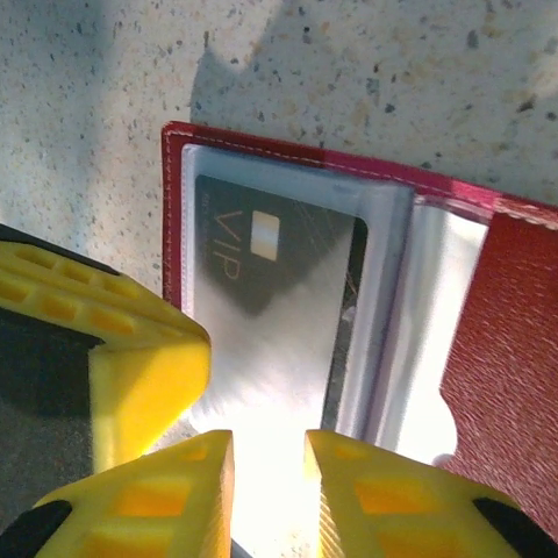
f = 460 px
Give the end-effector-frame move to the card holder located at (x=501, y=384), all three parts. In centimeters, please. Positive means right and down and forward.

4.6, -1.4, 0.4

